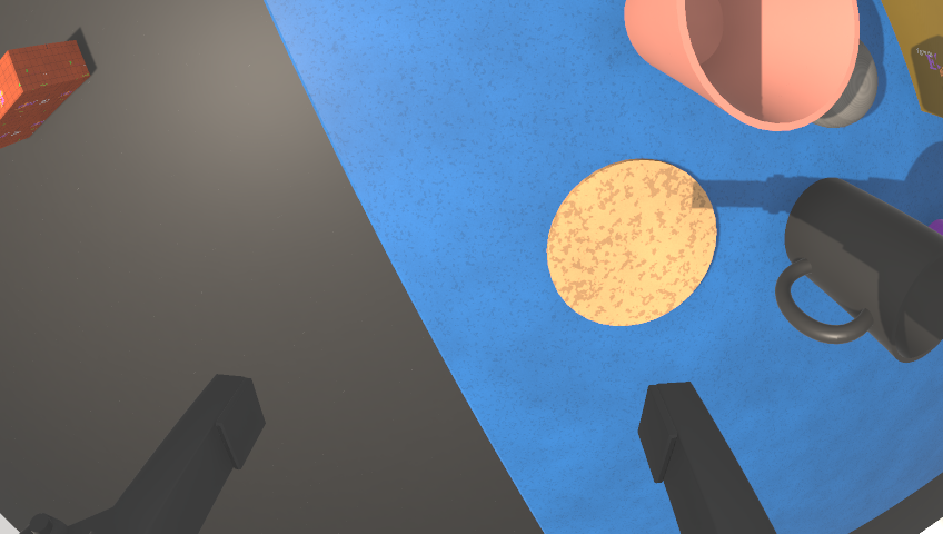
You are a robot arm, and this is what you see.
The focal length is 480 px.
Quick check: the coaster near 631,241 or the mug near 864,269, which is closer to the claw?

Of the coaster and the mug near 864,269, the one with less distance to the fingertips is the coaster.

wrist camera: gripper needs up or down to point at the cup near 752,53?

In the camera picture, the jaws need to travel toward the cup near 752,53 by going up.

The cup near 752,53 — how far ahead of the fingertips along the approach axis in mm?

Counting only the direction the gripper points, the cup near 752,53 is ahead of the jaw tips by 139 millimetres.

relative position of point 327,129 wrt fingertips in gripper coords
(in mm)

For the jaws to reach point 327,129, they need to travel 75 millimetres to the left, 39 millimetres up and 163 millimetres forward.

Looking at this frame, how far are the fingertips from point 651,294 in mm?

The gap between the jaw tips and point 651,294 is about 212 millimetres.

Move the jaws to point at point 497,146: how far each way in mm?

The planar move that aligns the end effector with point 497,146 is 13 millimetres to the right and 28 millimetres up.

